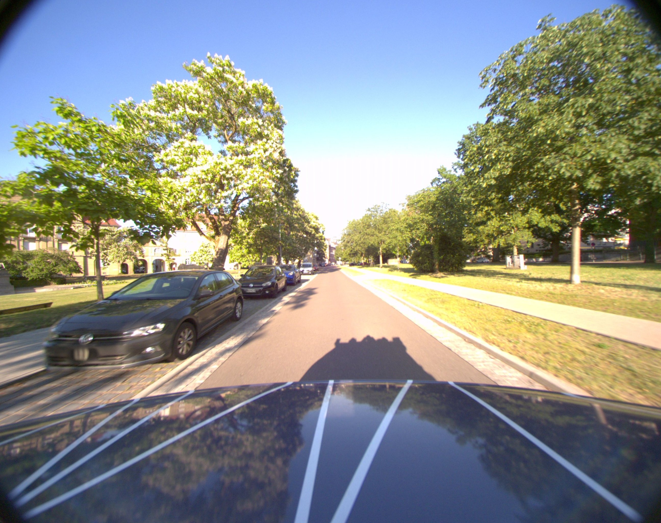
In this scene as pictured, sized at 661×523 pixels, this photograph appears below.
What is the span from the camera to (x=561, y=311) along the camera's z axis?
6.12m

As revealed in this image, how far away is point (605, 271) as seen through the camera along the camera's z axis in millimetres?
15149

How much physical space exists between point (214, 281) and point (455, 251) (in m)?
19.0

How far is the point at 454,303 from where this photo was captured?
26.0ft

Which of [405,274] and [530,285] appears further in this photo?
[405,274]

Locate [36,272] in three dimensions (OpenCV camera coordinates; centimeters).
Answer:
(-4532, 127, 3556)

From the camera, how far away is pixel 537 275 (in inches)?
601

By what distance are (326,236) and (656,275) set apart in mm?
57366

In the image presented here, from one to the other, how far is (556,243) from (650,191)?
32559 millimetres

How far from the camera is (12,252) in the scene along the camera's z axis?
22.5ft

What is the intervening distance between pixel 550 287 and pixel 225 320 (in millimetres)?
11322

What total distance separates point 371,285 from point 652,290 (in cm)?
1117

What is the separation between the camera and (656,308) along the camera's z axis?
556 centimetres

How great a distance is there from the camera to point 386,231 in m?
36.5

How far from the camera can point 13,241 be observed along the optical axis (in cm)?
696

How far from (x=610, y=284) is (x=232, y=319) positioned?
1473cm

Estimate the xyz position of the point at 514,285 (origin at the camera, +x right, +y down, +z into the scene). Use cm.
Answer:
(825, 97, 1048)

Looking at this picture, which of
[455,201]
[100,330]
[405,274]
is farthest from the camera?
[405,274]

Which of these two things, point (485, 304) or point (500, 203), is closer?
point (485, 304)

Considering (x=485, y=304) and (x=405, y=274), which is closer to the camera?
(x=485, y=304)

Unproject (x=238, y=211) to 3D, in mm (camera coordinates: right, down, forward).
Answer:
(-7818, -4359, 19407)

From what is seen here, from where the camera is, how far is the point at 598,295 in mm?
7114

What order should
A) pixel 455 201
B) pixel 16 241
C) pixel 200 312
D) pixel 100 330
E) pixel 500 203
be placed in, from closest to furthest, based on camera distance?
pixel 100 330
pixel 200 312
pixel 16 241
pixel 500 203
pixel 455 201
